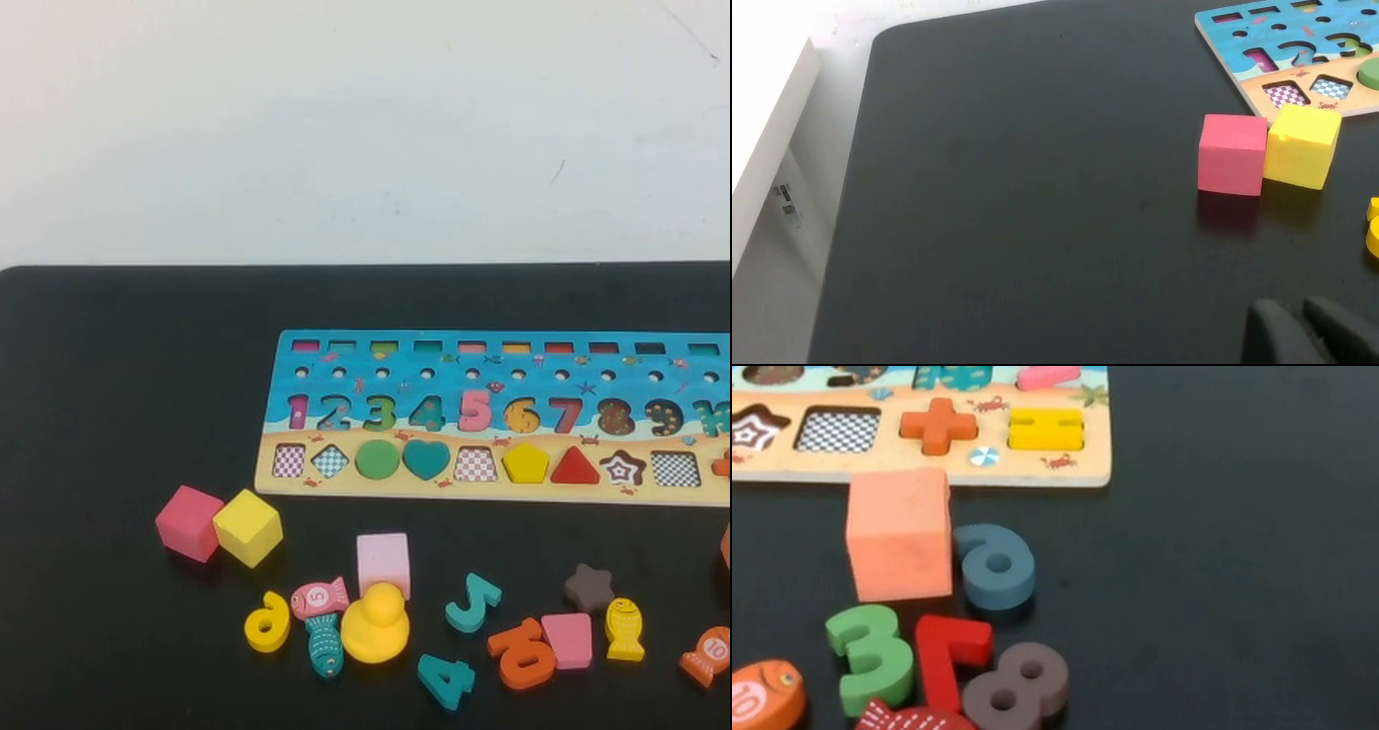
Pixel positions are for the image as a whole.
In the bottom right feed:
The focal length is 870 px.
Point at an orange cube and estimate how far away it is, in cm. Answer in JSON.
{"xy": [897, 534], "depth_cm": 27.9}
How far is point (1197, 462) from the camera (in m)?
0.364
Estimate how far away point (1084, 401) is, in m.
0.392
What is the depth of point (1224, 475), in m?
0.359
